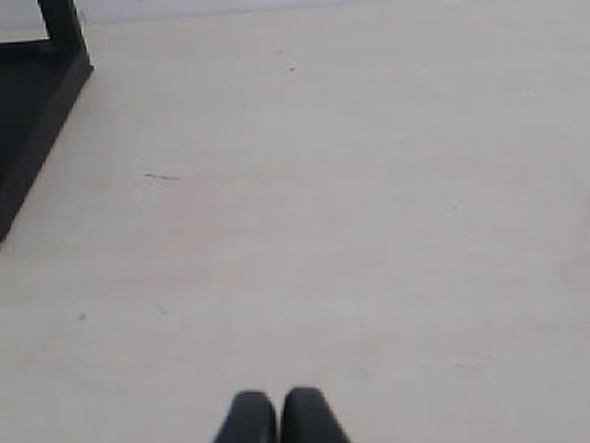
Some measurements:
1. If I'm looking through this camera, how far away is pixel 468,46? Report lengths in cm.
57.1 cm.
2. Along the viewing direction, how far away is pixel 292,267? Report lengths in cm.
39.9 cm.
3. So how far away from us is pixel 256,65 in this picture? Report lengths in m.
0.580 m.
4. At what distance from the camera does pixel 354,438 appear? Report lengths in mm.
313 mm.
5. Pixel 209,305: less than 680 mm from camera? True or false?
True.
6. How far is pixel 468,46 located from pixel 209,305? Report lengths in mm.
299 mm.
